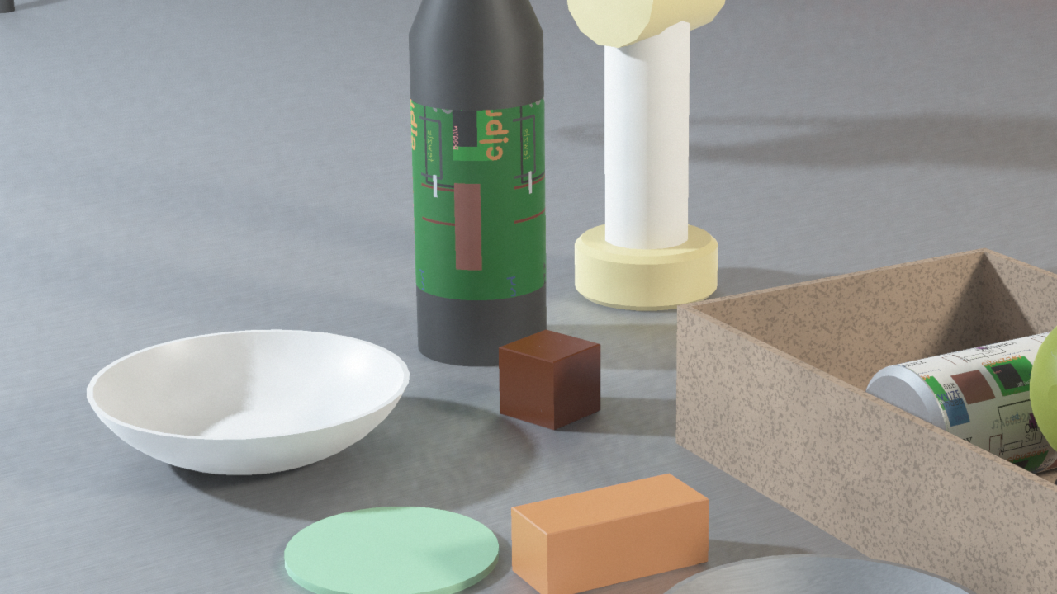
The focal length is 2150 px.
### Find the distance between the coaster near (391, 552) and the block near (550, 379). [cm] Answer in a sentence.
My estimate is 17.9 cm.

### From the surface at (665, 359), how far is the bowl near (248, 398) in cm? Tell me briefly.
About 24.3 cm apart.

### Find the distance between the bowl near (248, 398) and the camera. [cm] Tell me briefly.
Maybe 116.5 cm.

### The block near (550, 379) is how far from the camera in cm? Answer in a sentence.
The camera is 112.7 cm from the block near (550, 379).

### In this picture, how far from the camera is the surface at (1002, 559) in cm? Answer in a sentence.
It's roughly 89.5 cm from the lens.

